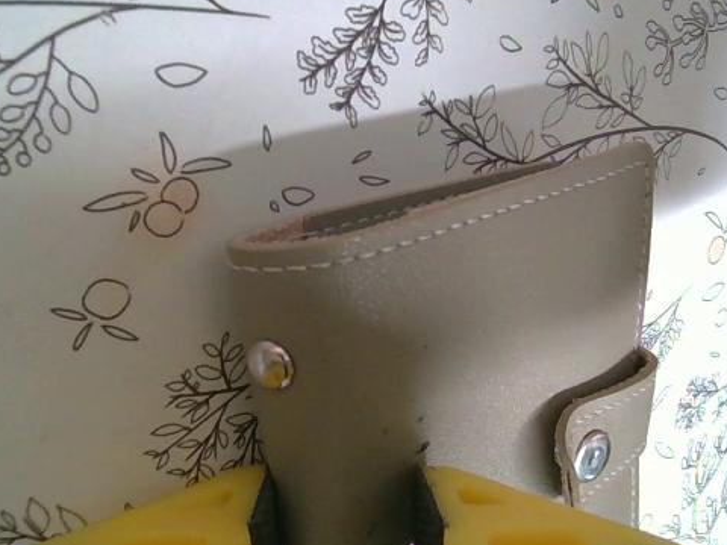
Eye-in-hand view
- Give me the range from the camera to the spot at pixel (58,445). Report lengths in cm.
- 7.5 cm
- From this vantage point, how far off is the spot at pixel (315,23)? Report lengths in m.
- 0.085 m
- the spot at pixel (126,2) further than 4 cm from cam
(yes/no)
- Yes
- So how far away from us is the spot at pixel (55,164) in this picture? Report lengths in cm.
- 6.9 cm
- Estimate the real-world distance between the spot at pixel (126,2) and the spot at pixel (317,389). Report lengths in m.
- 0.054 m
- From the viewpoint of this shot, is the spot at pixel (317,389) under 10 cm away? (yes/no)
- Yes
